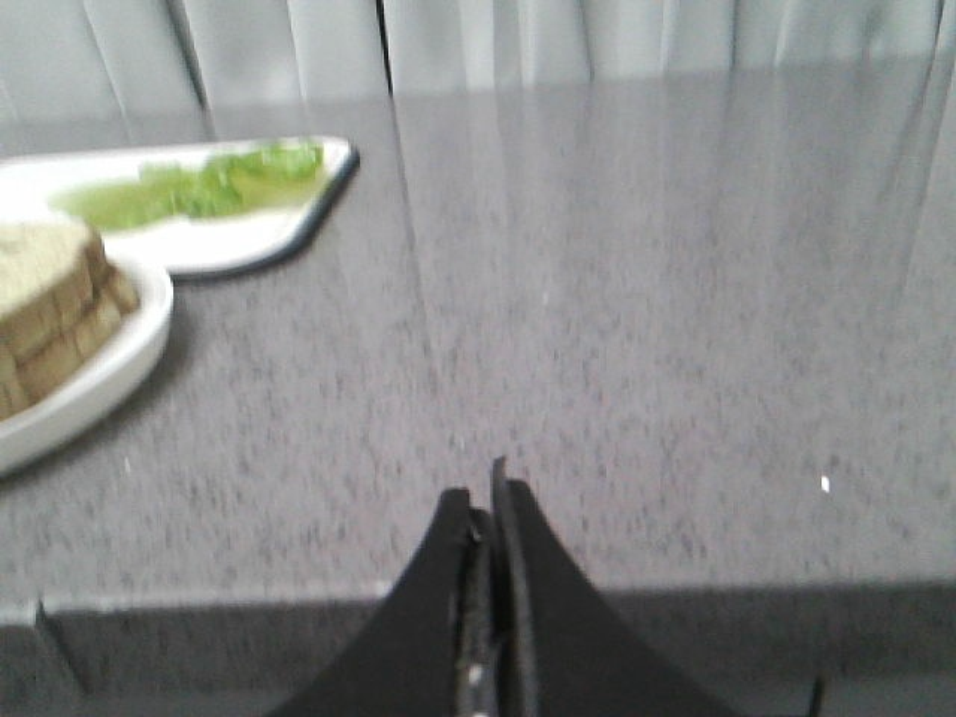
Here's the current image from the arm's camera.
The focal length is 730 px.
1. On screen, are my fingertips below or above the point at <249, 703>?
Above
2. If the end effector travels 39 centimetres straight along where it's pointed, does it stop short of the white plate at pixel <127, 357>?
No
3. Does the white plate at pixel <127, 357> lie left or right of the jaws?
Left
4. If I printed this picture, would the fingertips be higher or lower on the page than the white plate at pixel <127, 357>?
Lower
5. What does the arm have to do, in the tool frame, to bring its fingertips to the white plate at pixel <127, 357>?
Left 13.3 centimetres, down 3.1 centimetres, forward 15.6 centimetres
